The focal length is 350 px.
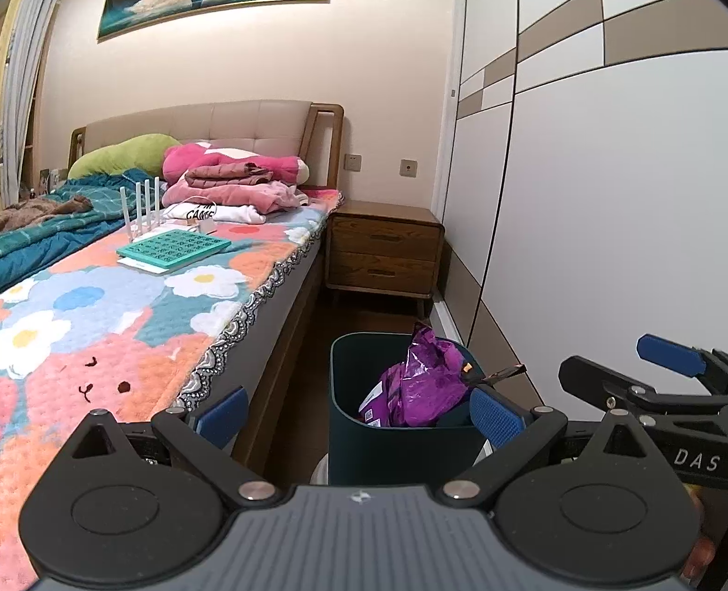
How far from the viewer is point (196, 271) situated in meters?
0.625

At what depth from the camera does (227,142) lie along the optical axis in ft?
4.774

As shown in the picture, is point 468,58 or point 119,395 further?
point 468,58

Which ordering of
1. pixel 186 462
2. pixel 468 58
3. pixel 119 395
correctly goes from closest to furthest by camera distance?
1. pixel 186 462
2. pixel 119 395
3. pixel 468 58

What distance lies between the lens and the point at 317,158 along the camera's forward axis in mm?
1554

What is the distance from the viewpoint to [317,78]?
4.743ft

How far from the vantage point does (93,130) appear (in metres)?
1.361

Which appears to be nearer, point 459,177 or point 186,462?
point 186,462

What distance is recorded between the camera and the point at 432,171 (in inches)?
65.22

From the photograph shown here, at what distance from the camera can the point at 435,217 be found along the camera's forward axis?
59.24 inches

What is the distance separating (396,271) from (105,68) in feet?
6.588

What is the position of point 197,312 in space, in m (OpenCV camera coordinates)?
(-0.255, 0.026, 0.500)

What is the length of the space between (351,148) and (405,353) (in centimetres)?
131.8

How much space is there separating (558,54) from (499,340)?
27.08 inches

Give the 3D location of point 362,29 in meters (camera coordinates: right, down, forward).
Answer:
(-0.005, -1.291, 1.347)

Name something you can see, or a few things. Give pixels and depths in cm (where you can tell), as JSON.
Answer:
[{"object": "bed", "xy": [130, 293], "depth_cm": 51.3}, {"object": "purple snack wrapper", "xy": [419, 384], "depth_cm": 39.8}, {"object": "dark teal waste bin", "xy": [396, 440], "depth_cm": 37.2}, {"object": "teal grid tray", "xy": [174, 247], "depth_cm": 70.2}, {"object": "wooden nightstand", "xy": [386, 249], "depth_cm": 142.7}, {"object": "white router", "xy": [148, 202]}]

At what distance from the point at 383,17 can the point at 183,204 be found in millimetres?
1294

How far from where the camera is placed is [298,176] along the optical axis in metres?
1.312
